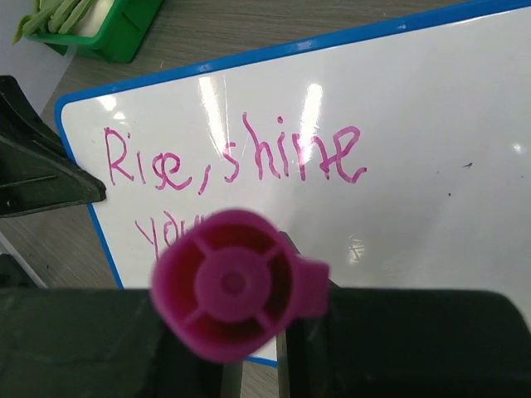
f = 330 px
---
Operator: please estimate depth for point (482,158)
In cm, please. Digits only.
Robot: 13.4
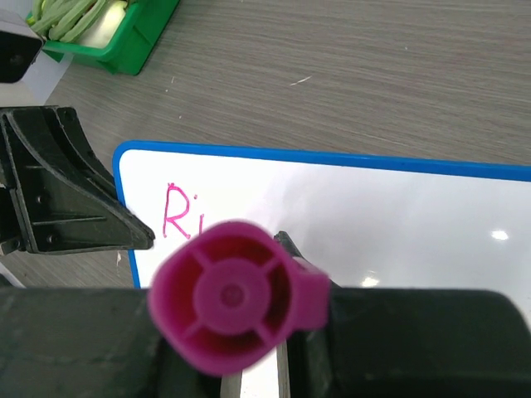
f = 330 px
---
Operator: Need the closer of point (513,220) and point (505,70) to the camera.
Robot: point (513,220)
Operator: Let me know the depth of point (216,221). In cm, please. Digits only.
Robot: 20.6
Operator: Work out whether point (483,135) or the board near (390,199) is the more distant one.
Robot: point (483,135)
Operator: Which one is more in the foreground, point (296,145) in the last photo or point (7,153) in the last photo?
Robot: point (7,153) in the last photo
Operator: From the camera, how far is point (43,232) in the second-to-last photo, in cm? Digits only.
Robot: 45.2
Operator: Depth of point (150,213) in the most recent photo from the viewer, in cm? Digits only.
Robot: 22.3
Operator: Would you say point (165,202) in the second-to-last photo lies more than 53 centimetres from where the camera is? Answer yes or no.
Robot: no
